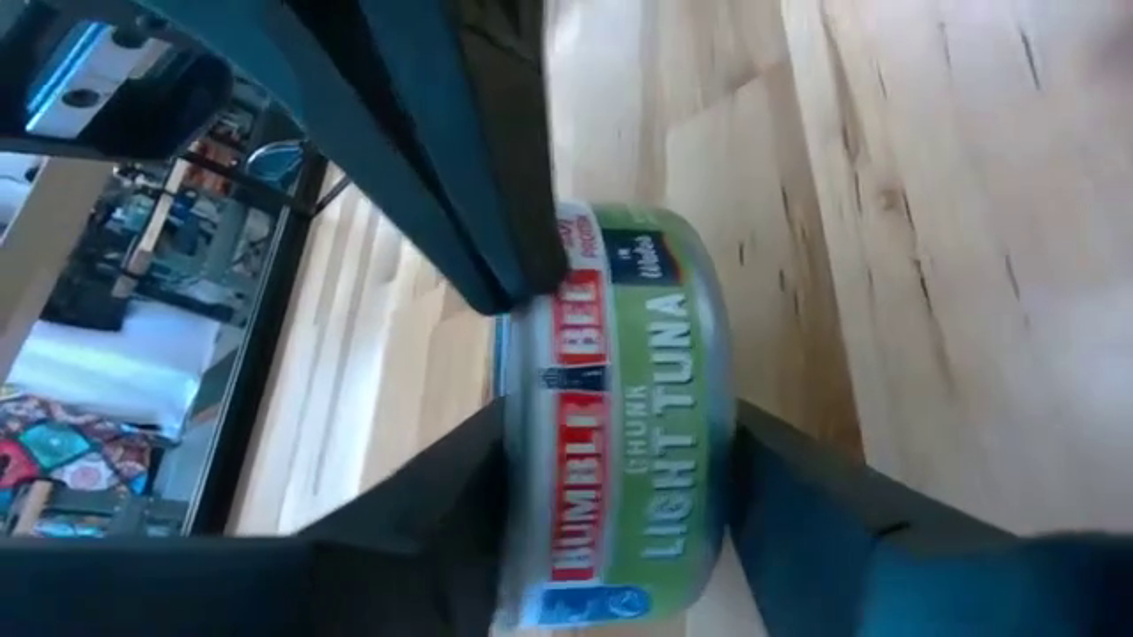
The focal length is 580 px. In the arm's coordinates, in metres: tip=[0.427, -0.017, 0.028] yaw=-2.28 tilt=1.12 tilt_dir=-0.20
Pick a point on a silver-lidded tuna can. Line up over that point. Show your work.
Silver-lidded tuna can: at (615, 351)
Spot straight below the gripper: (729, 465)
Gap right in the image ≈ 0.019 m (measured in the arm's xy plane; from this camera angle, the point appears left of the landing spot)
Gap up in the image ≈ -0.002 m
Image right, in the arm's axes = (cos(yaw), sin(yaw)) = (cos(-2.28), sin(-2.28)) = (-0.651, -0.759)
Image up, in the arm's axes = (-sin(yaw), cos(yaw)) = (0.759, -0.651)
Move = gap right * image right + gap up * image up = 0.019 * (-0.651, -0.759) + (-0.002) * (0.759, -0.651) = (-0.014, -0.013) m
New position = tip + move = (0.427, -0.017) + (-0.014, -0.013) = (0.413, -0.030) m
Length of the move = sqrt((-0.014)^2 + (-0.013)^2) = 0.019 m
Lined up to begin with (within 0.02 m)? 0.019 < 0.02, so yes
